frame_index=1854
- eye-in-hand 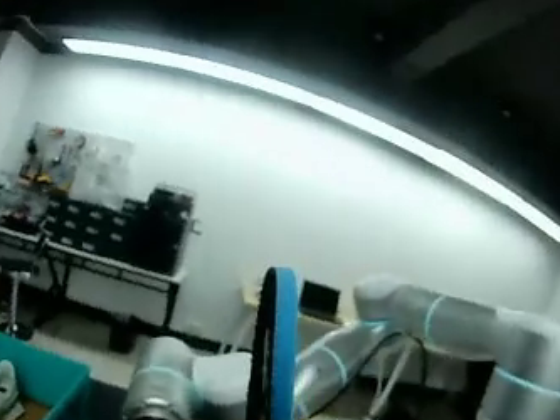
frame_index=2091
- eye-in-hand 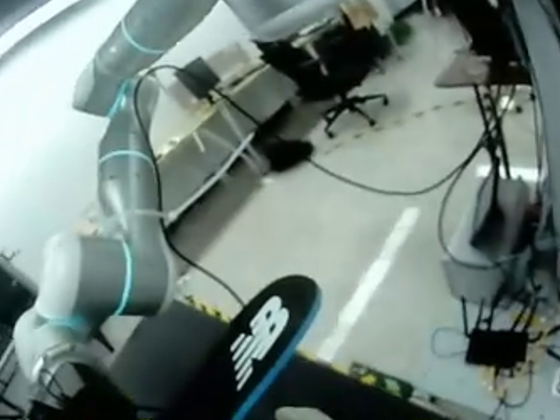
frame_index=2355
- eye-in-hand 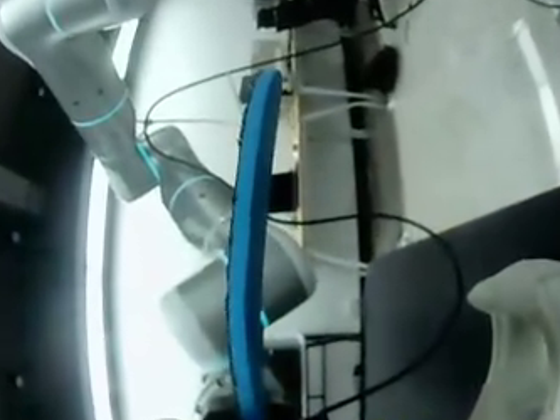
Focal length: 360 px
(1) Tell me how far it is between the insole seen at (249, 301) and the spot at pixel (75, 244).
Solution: around 3.29 m
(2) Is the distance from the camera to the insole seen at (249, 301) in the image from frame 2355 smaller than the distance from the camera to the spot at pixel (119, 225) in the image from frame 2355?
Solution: yes
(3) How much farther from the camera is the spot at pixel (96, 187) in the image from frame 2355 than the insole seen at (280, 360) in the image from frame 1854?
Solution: 2.72 m
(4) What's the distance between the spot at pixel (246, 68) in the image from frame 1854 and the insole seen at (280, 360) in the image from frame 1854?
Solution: around 2.94 m
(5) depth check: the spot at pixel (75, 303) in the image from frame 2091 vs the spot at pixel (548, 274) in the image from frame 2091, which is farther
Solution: the spot at pixel (548, 274) in the image from frame 2091
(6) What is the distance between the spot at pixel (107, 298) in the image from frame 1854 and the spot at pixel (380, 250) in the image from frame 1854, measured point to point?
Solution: around 2.65 m
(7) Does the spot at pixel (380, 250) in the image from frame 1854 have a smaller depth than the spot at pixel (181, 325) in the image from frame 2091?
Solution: no
